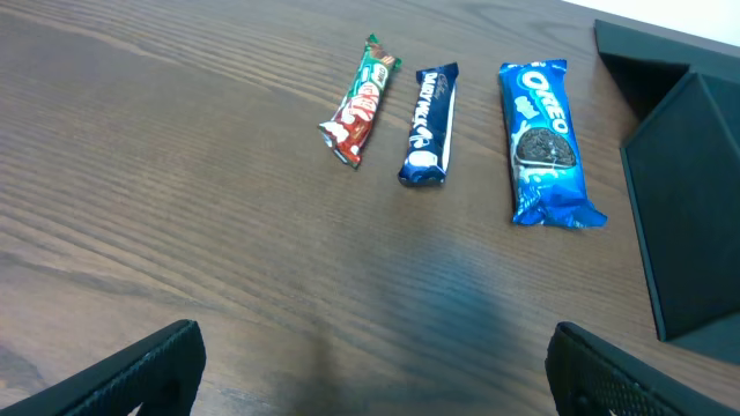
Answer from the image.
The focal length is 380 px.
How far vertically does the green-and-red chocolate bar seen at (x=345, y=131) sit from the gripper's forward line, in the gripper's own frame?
The up/down offset of the green-and-red chocolate bar from the tool axis, in the end effector's frame, is 0.5 centimetres up.
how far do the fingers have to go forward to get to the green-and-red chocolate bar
For the fingertips to be even with the green-and-red chocolate bar, the arm must advance 19.1 centimetres.
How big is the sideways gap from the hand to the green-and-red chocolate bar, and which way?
Laterally, the green-and-red chocolate bar lies away from the gripper tips by 1.9 centimetres to the left.
